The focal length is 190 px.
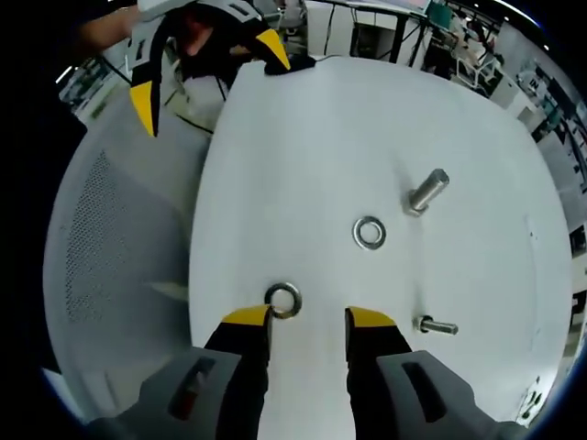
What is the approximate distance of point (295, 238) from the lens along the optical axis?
0.192 m

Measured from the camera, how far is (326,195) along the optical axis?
0.679 feet

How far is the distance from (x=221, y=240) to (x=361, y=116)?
0.841 feet

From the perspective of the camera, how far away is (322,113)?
0.832 feet

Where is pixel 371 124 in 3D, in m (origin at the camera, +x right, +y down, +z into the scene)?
(0.103, -0.145, 0.244)

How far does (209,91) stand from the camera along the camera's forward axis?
71.5cm

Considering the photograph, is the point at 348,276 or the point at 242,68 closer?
the point at 348,276

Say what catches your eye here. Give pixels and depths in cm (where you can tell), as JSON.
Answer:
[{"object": "flat silver metal ring washer", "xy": [283, 300]}, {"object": "large silver upright bolt", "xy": [427, 191], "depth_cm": 15.6}, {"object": "small thin silver upright bolt", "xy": [437, 325], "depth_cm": 12.3}]

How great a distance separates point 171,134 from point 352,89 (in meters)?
0.300

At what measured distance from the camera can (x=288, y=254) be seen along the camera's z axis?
0.187 meters

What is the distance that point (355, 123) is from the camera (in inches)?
9.64

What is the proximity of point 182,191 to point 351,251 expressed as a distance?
0.215 metres

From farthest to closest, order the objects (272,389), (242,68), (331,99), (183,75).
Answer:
1. (183,75)
2. (242,68)
3. (331,99)
4. (272,389)

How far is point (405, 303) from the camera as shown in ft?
0.540

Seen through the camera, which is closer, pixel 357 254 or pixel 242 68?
pixel 357 254

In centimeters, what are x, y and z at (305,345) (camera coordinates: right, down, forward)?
(0.5, 11.4, 15.7)

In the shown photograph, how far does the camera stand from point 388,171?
0.215 m

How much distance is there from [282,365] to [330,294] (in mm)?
86
